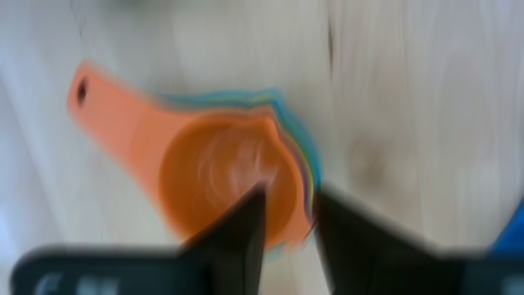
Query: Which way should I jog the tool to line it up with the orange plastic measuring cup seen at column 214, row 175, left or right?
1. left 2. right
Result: 1
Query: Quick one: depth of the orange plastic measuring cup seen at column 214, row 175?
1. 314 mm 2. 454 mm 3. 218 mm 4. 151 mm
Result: 4
